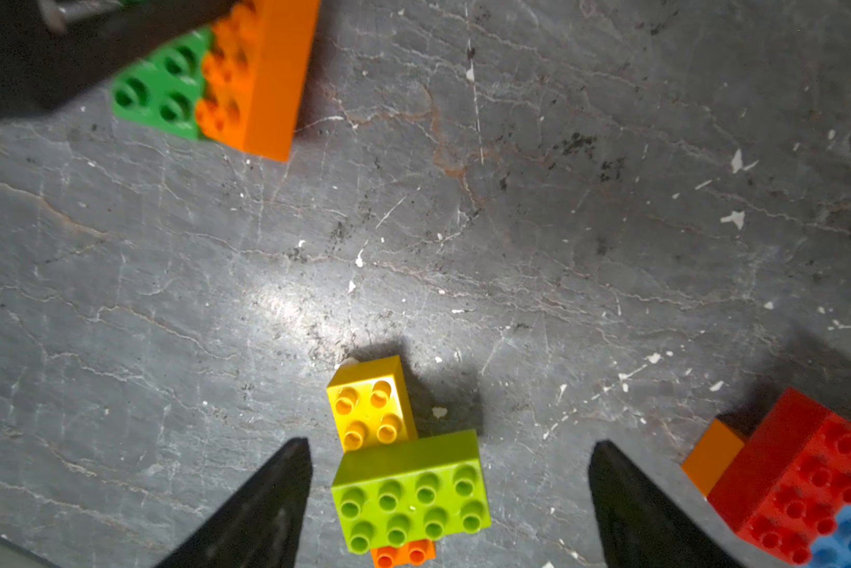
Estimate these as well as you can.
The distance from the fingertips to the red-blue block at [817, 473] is 16.0 cm.
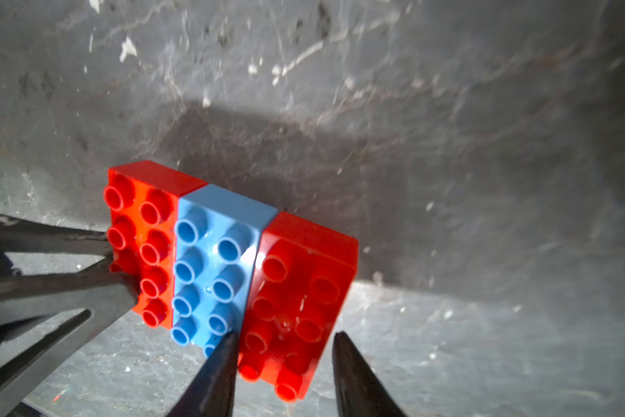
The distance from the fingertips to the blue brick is 4.4 cm.
